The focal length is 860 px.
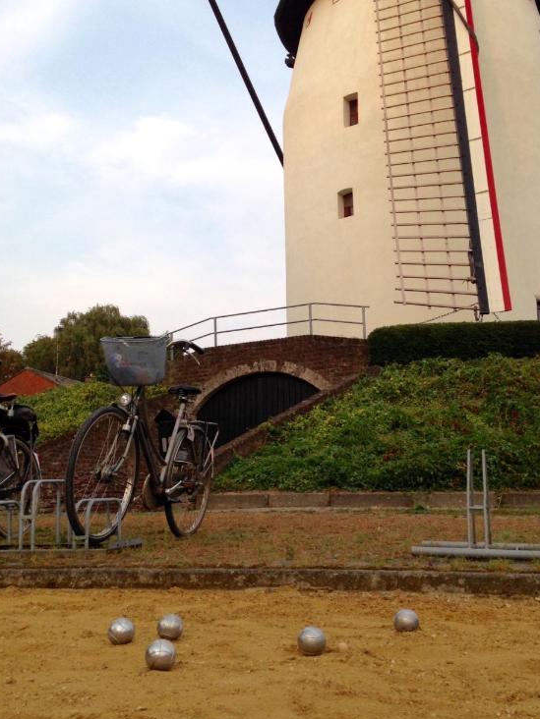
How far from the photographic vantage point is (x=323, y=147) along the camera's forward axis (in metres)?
23.3

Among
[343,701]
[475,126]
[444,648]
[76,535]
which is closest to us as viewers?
[343,701]

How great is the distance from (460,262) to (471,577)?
16217mm

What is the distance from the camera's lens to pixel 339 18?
23.5 metres

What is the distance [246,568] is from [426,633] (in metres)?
1.49

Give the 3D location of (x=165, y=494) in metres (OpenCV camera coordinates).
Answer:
(-0.84, 1.08, 6.88)

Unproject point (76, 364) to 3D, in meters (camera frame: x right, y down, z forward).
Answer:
(-13.58, 0.38, 60.14)

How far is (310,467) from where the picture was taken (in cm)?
1265

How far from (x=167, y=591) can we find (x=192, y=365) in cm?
1505

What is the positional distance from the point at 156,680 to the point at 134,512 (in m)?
8.27

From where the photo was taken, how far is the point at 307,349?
17.9 m

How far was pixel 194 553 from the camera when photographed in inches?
242

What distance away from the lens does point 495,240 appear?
1963 centimetres

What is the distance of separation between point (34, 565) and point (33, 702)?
2.58 m

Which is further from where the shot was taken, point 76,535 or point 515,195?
point 515,195

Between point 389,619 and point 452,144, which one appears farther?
point 452,144

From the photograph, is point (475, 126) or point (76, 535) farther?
point (475, 126)

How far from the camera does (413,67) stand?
21.6m

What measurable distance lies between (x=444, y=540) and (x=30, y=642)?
12.1ft

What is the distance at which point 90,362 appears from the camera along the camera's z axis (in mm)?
59293

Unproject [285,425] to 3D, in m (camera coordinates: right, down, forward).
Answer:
(0.27, 1.14, 14.74)

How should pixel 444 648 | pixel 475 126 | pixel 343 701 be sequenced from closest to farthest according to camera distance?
1. pixel 343 701
2. pixel 444 648
3. pixel 475 126

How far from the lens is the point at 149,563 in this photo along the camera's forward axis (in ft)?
17.8
